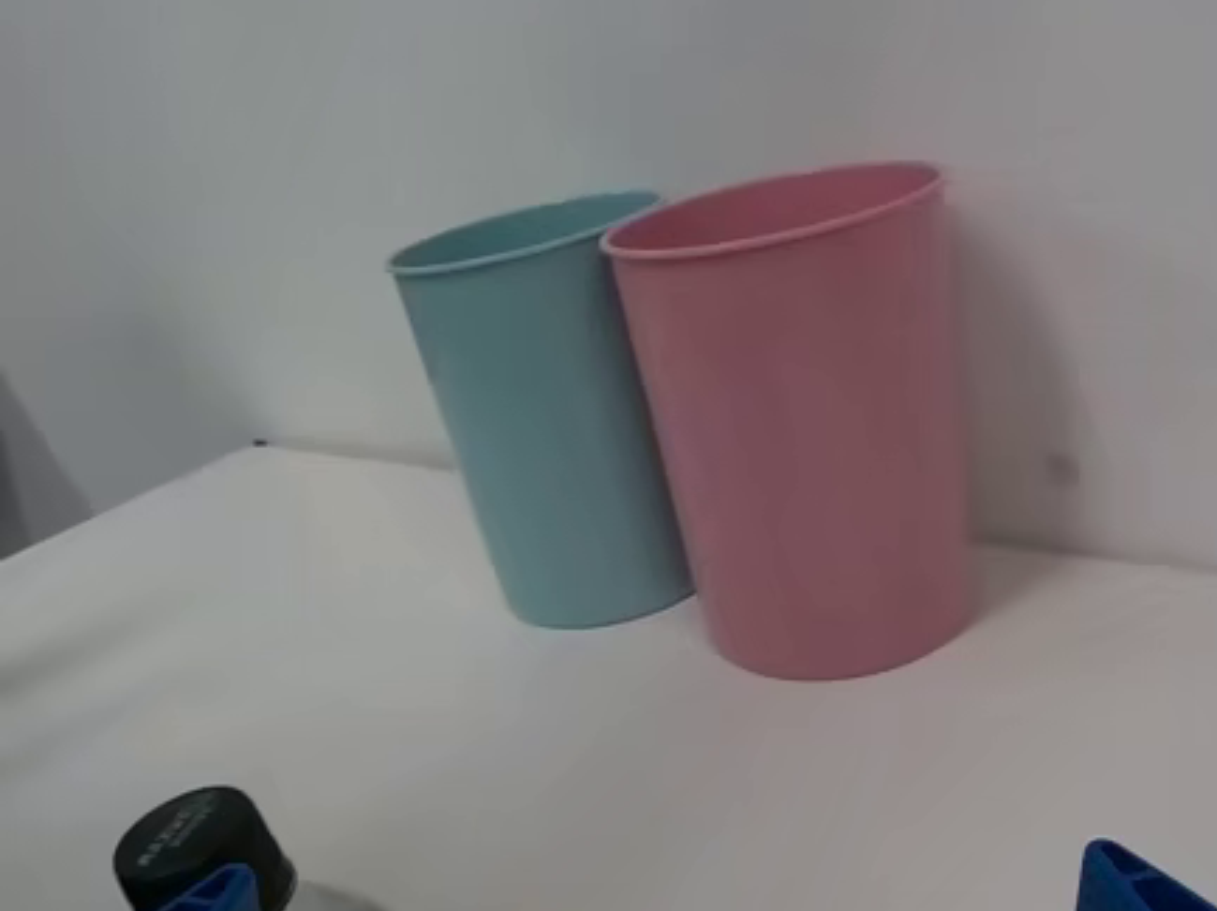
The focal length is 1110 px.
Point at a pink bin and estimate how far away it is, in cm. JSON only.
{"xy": [802, 386], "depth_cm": 48.3}
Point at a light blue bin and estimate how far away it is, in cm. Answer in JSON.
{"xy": [526, 350], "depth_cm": 57.6}
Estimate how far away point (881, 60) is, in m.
0.55
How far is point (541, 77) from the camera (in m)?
0.69
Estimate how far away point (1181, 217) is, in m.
0.50
